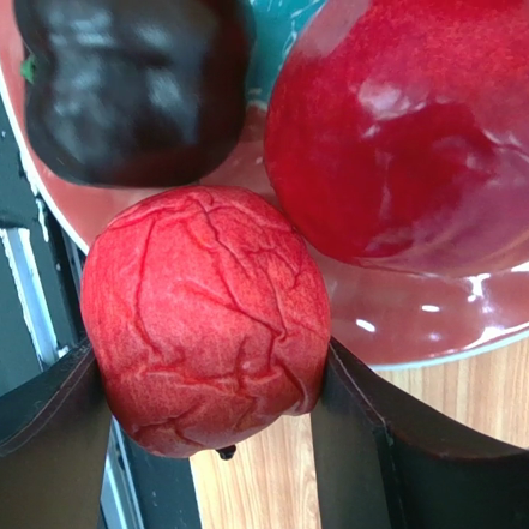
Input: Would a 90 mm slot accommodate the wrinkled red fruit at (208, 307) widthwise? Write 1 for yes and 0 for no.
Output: 1
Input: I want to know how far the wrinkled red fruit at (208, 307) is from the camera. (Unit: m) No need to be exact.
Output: 0.11 m
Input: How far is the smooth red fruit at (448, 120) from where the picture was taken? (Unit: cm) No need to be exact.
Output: 10 cm
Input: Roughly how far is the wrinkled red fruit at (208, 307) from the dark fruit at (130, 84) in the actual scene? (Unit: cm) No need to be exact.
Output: 5 cm
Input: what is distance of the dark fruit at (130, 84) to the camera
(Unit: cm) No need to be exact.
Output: 12 cm
